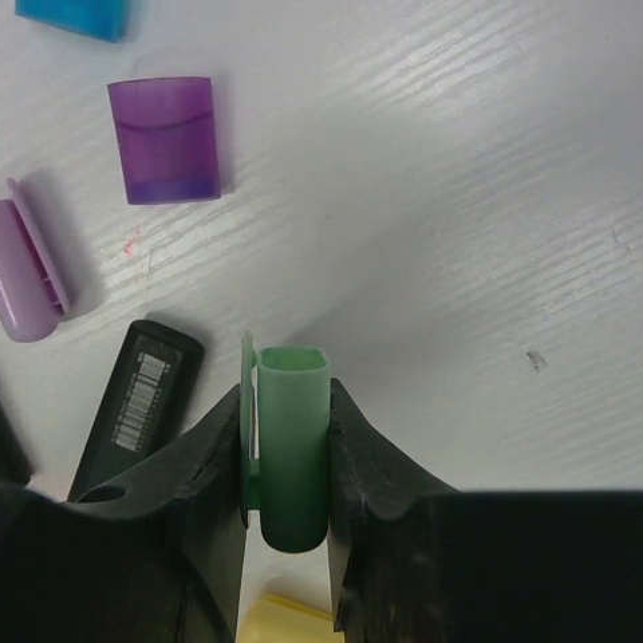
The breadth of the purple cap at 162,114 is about 2.5 centimetres.
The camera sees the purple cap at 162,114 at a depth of 13.1 centimetres.
